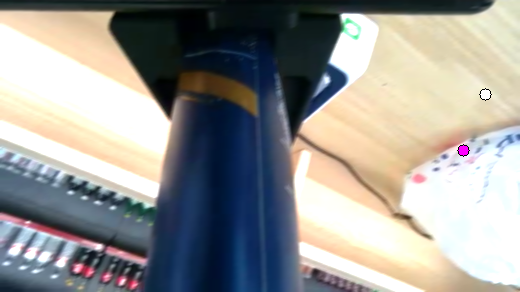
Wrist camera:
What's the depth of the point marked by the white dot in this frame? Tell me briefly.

Maybe 276 mm.

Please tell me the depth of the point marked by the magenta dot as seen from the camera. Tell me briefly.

Looks like 329 mm.

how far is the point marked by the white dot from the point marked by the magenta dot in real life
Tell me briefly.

82 mm or so.

